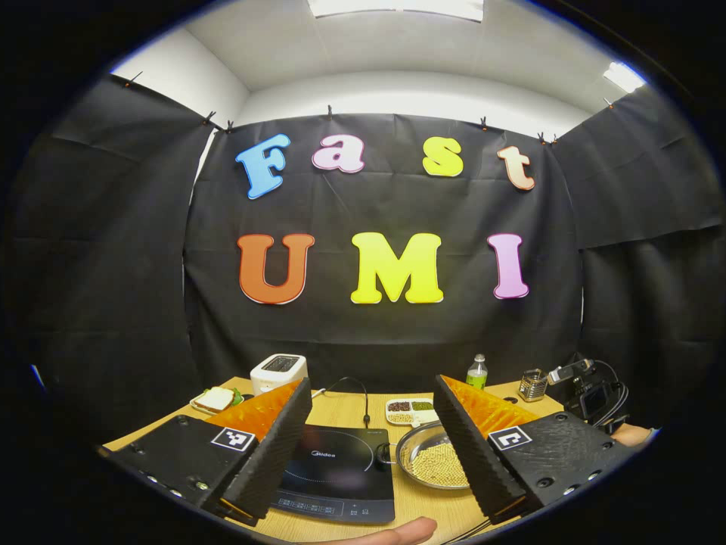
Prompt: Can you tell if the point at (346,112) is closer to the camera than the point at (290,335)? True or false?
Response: False

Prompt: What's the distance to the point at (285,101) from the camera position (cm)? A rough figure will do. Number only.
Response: 119

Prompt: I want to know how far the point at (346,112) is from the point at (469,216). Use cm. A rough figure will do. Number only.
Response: 90

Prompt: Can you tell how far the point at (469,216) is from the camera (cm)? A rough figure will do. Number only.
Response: 90

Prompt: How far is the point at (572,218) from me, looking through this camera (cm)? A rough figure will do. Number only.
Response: 81

